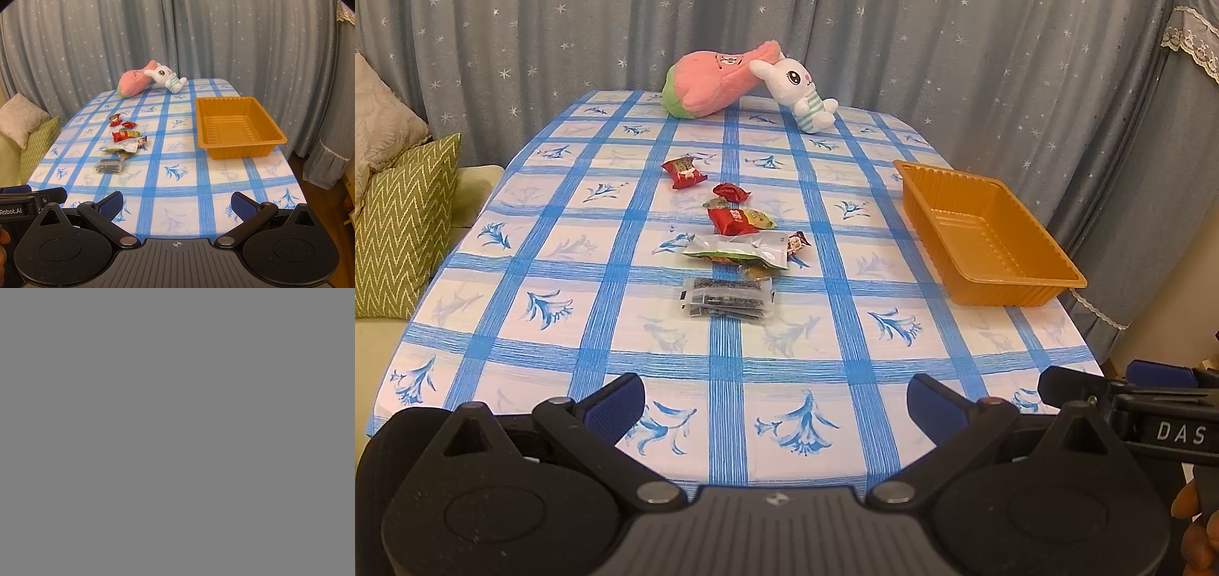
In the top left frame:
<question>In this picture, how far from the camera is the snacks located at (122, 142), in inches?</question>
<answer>That's 18.0 inches.</answer>
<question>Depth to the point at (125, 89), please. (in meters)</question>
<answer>I'd say 0.703 meters.</answer>
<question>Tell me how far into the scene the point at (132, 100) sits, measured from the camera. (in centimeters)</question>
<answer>Roughly 75.7 centimeters from the viewpoint.</answer>
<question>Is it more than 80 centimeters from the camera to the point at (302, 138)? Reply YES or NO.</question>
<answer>YES.</answer>
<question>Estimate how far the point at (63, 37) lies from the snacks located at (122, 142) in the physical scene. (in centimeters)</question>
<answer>Estimated: 98.3 centimeters.</answer>
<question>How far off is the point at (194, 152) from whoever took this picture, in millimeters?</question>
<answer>Roughly 430 millimeters.</answer>
